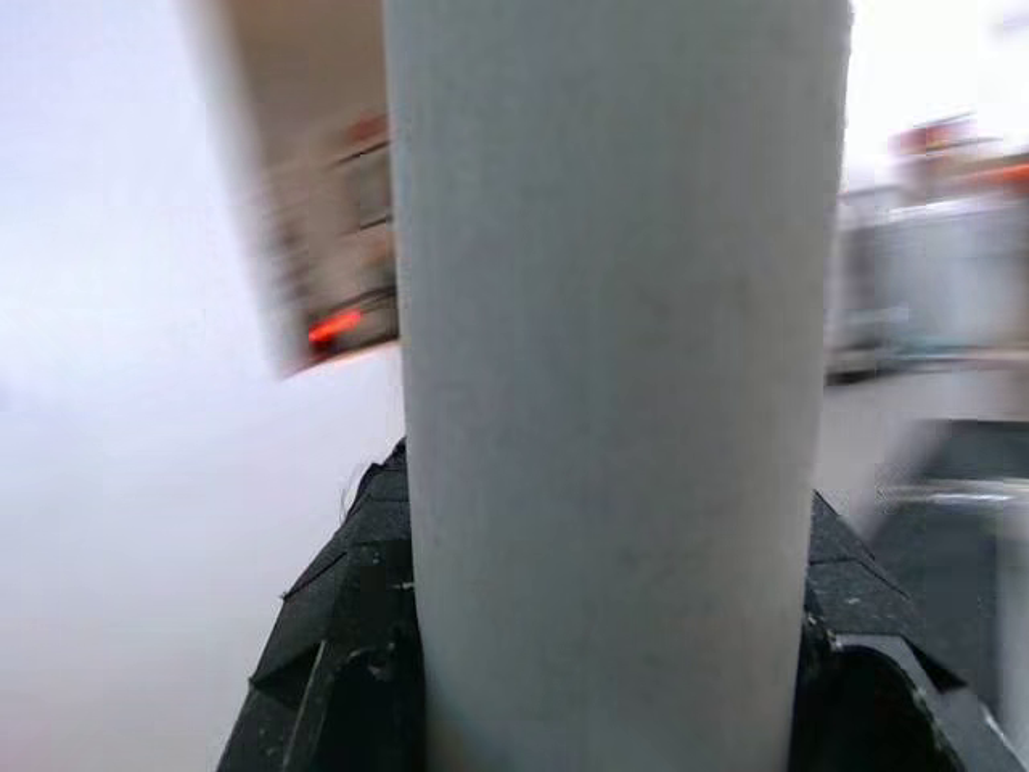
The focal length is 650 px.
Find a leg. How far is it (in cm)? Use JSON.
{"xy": [619, 370], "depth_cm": 5.3}
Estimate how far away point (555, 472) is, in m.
0.054
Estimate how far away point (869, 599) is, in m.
0.064
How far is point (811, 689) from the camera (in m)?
0.060
